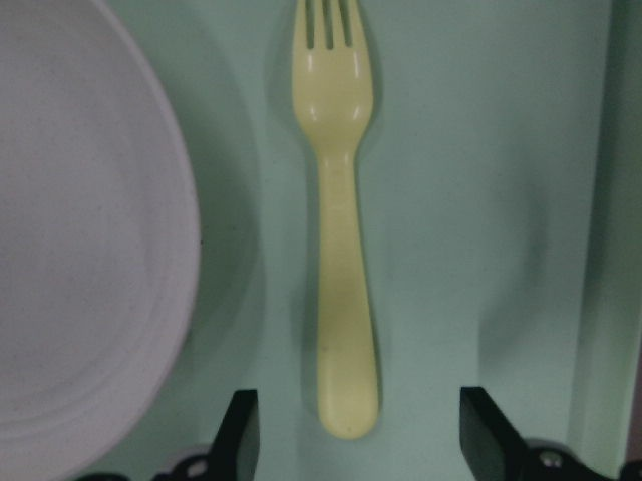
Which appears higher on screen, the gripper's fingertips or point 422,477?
the gripper's fingertips

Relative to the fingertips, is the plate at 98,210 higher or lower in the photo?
higher

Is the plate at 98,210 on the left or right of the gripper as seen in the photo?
left

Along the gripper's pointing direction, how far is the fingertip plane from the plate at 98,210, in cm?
1.1

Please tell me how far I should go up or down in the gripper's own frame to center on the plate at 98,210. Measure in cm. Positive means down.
-6.8

